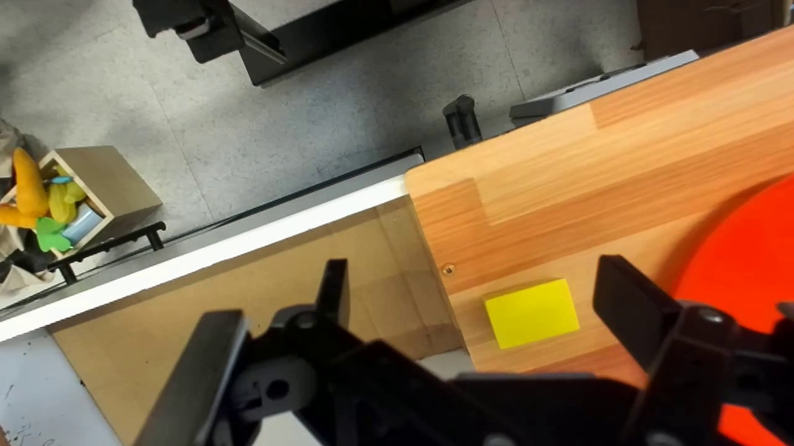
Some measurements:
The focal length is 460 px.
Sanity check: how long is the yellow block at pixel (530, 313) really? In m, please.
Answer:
0.049m
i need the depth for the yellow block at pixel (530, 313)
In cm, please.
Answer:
26.9cm
